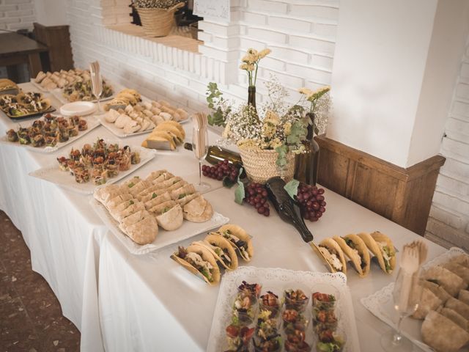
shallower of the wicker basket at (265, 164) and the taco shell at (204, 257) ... taco shell
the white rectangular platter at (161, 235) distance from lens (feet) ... 6
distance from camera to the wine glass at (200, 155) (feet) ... 7
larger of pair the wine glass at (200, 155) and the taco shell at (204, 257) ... wine glass
